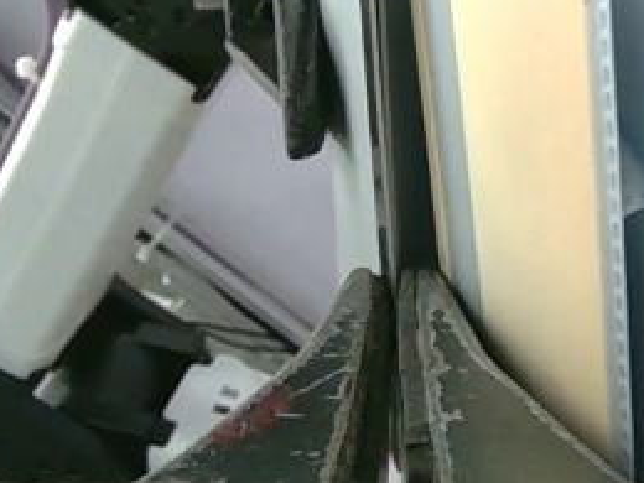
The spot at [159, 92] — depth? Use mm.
That's 369 mm.
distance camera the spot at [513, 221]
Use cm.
Roughly 11.5 cm.
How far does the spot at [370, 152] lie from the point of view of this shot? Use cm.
About 14.8 cm from the camera.
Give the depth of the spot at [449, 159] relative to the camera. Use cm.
Looks like 12.8 cm.
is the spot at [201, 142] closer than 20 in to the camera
no
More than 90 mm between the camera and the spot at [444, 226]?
yes
